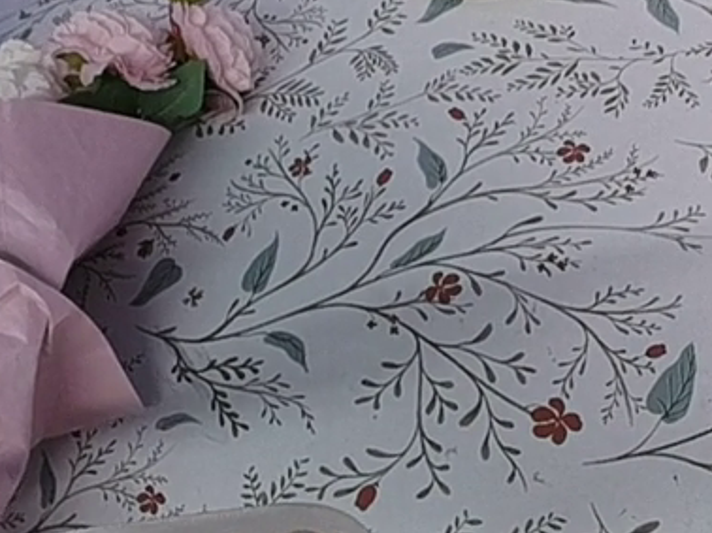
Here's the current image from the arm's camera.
Looking at this photo, what's the depth of the surface at 390,426? Round it.
25 centimeters.

The surface at 366,439 vs the surface at 564,25, which is nearer the lens?
The surface at 366,439.

Note to self: check how much farther the surface at 300,402 is from the camera than the surface at 552,530. Round it.
5 centimeters.

What's the distance from my viewpoint to the surface at 569,213? Round it.
27 centimeters.

From the viewpoint of this shot, is the surface at 699,68 under 13 centimeters away? Write 1 for yes and 0 for no.
0

how far the surface at 569,213 from the surface at 564,25
Round it.
12 centimeters.

